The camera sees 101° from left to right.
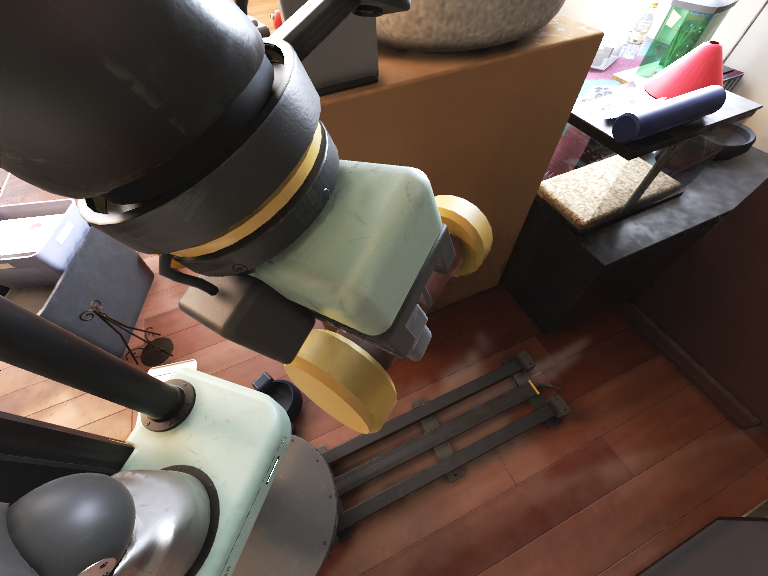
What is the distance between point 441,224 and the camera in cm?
10.5

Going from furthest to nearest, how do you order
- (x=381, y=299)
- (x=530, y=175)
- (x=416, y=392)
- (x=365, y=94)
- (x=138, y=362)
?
(x=138, y=362) > (x=416, y=392) > (x=530, y=175) > (x=365, y=94) > (x=381, y=299)

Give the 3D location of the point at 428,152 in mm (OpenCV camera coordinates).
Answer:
(108, -329, 770)

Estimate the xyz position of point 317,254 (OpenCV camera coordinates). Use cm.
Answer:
(-1.8, -0.9, 8.5)

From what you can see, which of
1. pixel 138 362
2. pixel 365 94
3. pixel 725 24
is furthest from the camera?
pixel 725 24

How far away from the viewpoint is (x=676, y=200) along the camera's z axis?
1.12 meters

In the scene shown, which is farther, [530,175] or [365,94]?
[530,175]

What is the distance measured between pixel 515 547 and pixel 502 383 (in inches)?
20.25

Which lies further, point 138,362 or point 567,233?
point 138,362

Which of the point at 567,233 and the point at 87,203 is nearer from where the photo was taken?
the point at 87,203

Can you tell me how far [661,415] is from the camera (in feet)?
3.86

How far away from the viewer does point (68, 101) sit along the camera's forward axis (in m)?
0.05

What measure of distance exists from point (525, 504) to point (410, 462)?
39.1cm

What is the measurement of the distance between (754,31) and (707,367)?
1.53 meters

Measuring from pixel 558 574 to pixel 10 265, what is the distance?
2067 millimetres

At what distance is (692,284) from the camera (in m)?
1.11

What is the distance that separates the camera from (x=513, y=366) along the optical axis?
1.27 meters

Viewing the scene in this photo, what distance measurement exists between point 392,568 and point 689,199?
1576 millimetres

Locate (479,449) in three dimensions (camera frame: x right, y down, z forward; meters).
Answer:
(0.332, 0.562, 1.102)

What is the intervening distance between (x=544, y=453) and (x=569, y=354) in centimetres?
42.3

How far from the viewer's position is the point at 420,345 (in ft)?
0.62

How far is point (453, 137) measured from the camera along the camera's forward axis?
768 mm

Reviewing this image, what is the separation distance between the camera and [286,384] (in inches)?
50.62
